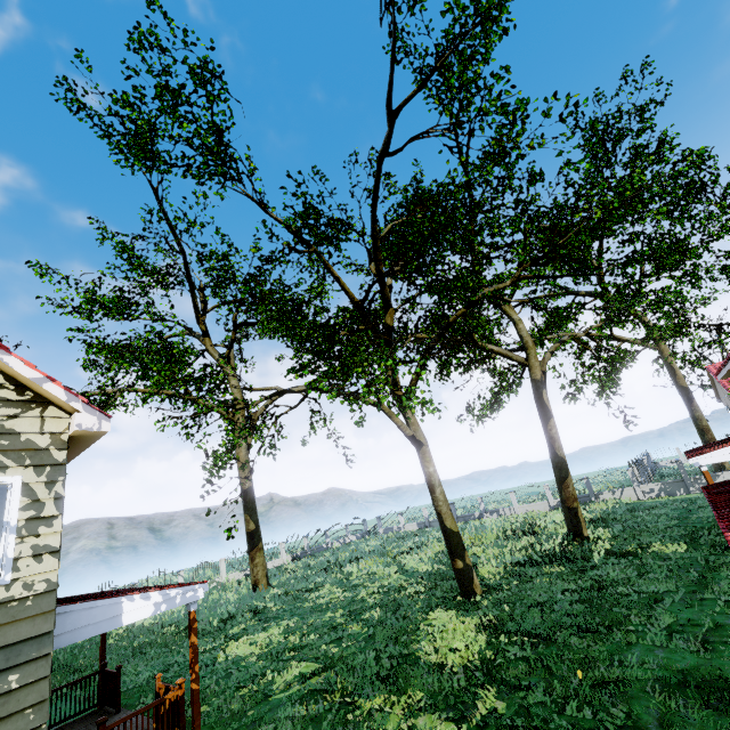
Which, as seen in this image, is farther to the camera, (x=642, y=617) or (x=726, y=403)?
(x=726, y=403)

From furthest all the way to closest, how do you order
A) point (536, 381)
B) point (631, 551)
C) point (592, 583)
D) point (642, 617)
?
point (536, 381), point (631, 551), point (592, 583), point (642, 617)

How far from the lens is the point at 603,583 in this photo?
39.1ft

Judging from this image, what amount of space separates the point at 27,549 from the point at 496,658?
980 centimetres

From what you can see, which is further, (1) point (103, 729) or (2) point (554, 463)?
(2) point (554, 463)

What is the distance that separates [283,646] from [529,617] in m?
8.53

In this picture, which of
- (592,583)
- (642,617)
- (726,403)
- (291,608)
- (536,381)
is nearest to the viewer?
(642,617)

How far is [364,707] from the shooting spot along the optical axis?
7965 millimetres

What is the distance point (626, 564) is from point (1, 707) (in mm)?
17051

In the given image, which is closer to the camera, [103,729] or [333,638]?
[103,729]

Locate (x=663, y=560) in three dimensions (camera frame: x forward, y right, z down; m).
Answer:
(12.95, 10.59, 6.94)

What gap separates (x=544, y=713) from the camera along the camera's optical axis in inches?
257

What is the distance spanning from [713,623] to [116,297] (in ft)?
113

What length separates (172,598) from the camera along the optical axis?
7.86 metres

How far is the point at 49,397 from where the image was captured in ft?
19.2

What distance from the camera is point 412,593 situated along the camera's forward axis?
15852 mm

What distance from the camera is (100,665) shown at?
10484 millimetres

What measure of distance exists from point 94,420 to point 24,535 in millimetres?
1760

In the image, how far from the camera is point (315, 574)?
83.7ft

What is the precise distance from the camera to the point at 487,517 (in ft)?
116

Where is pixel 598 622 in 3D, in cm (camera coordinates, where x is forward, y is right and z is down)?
(946, 605, 667)

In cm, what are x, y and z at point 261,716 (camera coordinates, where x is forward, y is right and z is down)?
(857, -242, 826)

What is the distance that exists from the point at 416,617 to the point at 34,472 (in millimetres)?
12071
